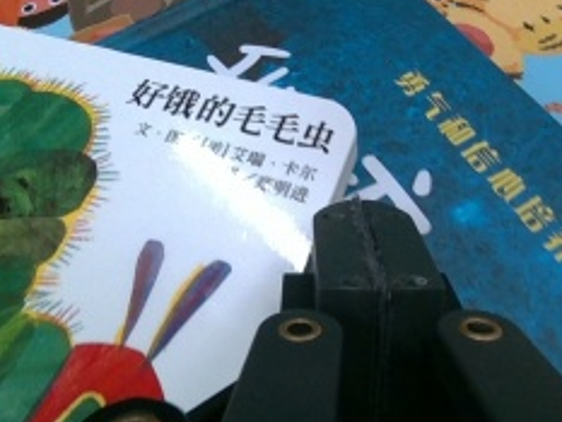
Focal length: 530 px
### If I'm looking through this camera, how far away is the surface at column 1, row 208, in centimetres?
12.0 centimetres

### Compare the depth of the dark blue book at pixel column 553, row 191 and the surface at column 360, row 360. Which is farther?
The dark blue book at pixel column 553, row 191

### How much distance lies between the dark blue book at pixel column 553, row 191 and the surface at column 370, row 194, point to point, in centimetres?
4.2 centimetres

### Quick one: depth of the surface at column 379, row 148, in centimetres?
12.8 centimetres

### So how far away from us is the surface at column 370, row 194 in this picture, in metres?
0.122 metres

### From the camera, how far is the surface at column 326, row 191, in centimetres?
10.5 centimetres

